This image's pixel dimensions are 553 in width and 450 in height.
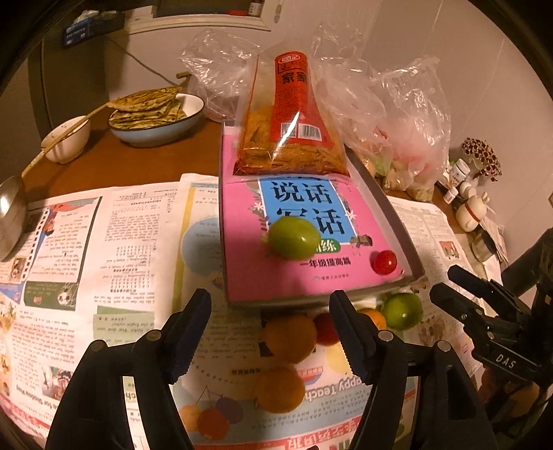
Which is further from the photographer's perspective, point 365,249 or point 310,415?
point 365,249

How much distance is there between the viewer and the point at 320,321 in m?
0.165

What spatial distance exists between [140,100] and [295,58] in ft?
0.857

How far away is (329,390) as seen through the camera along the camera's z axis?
150 millimetres

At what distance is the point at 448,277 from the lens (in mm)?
172

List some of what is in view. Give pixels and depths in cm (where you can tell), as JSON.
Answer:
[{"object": "pink book", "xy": [311, 277], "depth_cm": 20.5}, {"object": "small bowl", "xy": [66, 142]}, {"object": "ladle", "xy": [10, 215]}, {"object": "red cherry tomato", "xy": [384, 262], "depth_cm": 21.0}, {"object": "larger green fruit", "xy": [403, 310], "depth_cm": 17.7}]

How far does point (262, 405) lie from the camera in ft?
0.392

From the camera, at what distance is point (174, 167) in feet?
0.893

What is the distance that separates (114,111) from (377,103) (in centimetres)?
44.2

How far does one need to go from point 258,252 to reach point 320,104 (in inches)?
10.16

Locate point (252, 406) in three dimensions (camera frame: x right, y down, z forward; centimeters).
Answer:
(-1.6, 13.6, 13.1)

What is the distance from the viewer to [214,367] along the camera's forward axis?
0.475 feet

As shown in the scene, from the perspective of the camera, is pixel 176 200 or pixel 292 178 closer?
pixel 176 200

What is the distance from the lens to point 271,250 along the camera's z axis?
0.213 meters

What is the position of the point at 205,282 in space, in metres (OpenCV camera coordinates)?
(-0.062, 0.042, 0.188)

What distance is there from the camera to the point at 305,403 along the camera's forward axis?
0.457 feet

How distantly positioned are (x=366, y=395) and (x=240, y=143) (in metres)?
0.337
